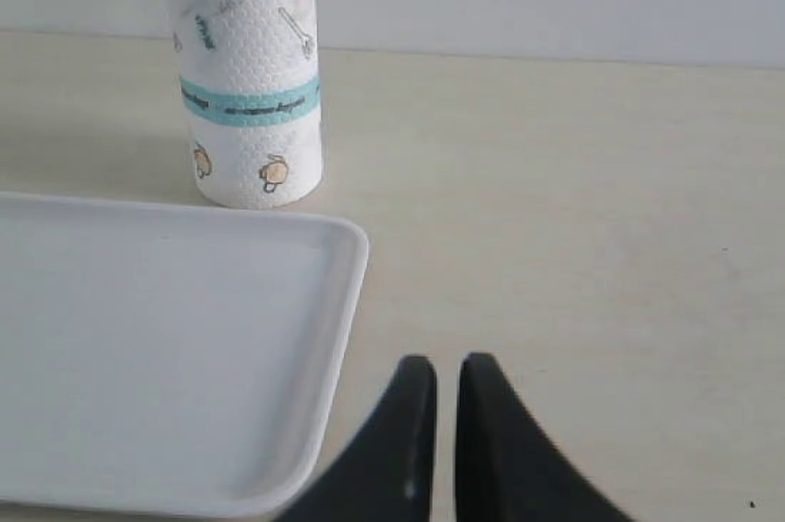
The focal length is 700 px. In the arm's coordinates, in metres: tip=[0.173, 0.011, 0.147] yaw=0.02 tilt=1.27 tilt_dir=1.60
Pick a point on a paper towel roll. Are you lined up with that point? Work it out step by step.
Paper towel roll: pixel (246, 60)
Spot straight below the gripper: below the image
Offset right in the image ≈ -0.113 m
Offset up in the image ≈ 0.289 m
Image right, in the arm's axes = (cos(yaw), sin(yaw)) = (cos(0.02), sin(0.02)) = (1.000, 0.020)
Image up, in the arm's axes = (-sin(yaw), cos(yaw)) = (-0.020, 1.000)
Move = offset right × image right + offset up × image up = -0.113 × (1.000, 0.020) + 0.289 × (-0.020, 1.000) = (-0.119, 0.287) m
New position = tip + move = (0.173, 0.011) + (-0.119, 0.287) = (0.054, 0.298) m
Length of the move = √((-0.119)² + 0.287²) = 0.311 m
Lined up (within 0.02 m)? 0.311 ≥ 0.02, so no
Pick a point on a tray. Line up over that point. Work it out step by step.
Tray: pixel (144, 348)
Spot straight below the gripper: below the image
Offset right in the image ≈ -0.147 m
Offset up in the image ≈ 0.161 m
Image right, in the arm's axes = (cos(yaw), sin(yaw)) = (cos(0.02), sin(0.02)) = (1.000, 0.020)
Image up, in the arm's axes = (-sin(yaw), cos(yaw)) = (-0.020, 1.000)
Move = offset right × image right + offset up × image up = -0.147 × (1.000, 0.020) + 0.161 × (-0.020, 1.000) = (-0.150, 0.158) m
New position = tip + move = (0.173, 0.011) + (-0.150, 0.158) = (0.023, 0.169) m
Length of the move = √((-0.150)² + 0.158²) = 0.218 m
Lined up already (within 0.02 m)? 0.218 ≥ 0.02, so no
